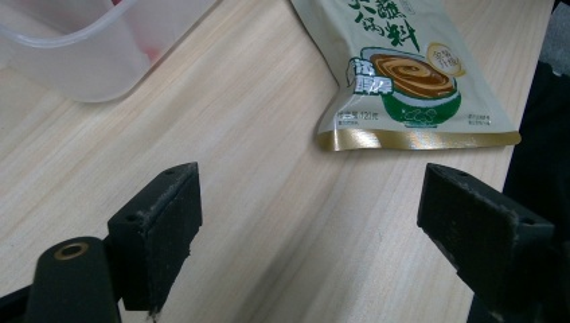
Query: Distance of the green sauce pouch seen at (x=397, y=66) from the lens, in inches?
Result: Roughly 6.6 in from the viewpoint.
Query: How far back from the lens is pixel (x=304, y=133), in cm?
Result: Estimated at 16.2 cm.
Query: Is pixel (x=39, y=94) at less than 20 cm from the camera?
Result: Yep
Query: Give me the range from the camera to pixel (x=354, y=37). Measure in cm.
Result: About 16.5 cm from the camera.
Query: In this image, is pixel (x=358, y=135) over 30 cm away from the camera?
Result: Nope
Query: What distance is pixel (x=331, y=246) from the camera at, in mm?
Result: Maybe 140 mm.
